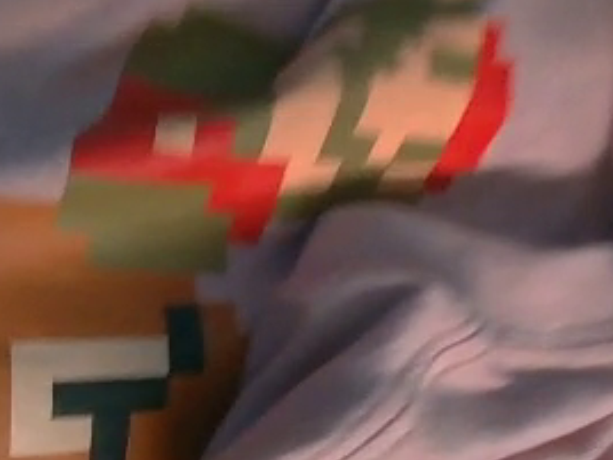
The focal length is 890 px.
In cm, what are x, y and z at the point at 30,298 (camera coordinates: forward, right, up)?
(16.1, -4.9, -1.2)

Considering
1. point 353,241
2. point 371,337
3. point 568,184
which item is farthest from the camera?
point 568,184

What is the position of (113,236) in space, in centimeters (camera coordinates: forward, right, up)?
(16.7, -3.5, -0.1)

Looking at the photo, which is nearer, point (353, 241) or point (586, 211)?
point (353, 241)

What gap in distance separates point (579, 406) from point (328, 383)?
6.1cm

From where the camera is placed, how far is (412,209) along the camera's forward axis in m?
0.204

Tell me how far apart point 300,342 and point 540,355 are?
5.4 centimetres

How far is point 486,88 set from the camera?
0.196 m

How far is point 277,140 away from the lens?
0.172 meters

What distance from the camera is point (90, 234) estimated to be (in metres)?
0.164

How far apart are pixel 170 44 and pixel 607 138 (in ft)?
0.381

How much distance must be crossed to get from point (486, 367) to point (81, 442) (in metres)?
0.078

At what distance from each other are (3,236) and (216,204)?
0.128 ft

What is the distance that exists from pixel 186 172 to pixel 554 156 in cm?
10.2

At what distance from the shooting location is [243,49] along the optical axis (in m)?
0.197

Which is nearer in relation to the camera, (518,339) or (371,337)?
(371,337)

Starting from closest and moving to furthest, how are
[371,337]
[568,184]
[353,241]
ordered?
[371,337], [353,241], [568,184]

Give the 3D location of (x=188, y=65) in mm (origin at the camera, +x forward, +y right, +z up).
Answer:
(193, -25, 35)

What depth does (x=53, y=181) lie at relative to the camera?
0.158 meters

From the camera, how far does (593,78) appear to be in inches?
8.77

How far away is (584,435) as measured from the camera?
0.613 ft

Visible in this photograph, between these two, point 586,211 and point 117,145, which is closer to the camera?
point 117,145

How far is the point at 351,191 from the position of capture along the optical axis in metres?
0.191
